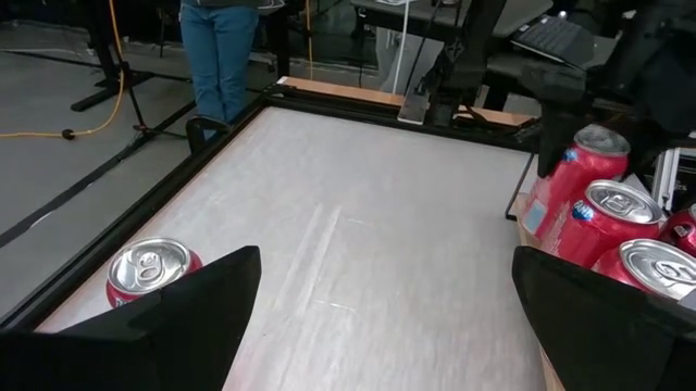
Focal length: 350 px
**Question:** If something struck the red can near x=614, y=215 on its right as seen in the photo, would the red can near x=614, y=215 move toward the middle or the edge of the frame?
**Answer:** The middle.

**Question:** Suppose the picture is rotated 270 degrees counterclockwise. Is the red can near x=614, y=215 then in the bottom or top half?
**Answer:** Bottom.

